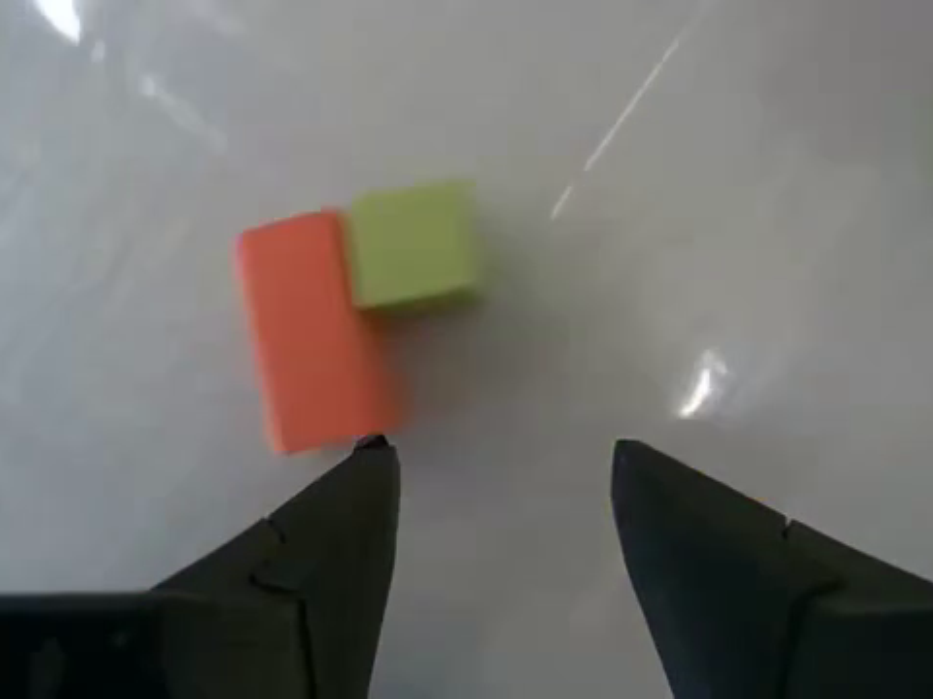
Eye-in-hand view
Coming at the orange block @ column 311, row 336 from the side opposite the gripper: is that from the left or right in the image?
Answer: left
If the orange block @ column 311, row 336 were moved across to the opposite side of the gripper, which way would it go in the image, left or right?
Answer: right
